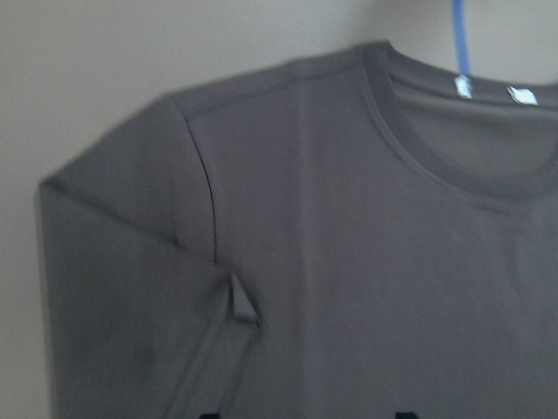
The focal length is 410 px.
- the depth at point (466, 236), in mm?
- 267 mm
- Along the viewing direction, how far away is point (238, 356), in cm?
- 21.0 cm
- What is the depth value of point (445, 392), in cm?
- 23.9 cm
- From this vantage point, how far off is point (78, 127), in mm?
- 218 mm
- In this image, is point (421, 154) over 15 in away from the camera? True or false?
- false
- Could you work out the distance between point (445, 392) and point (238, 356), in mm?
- 127 mm
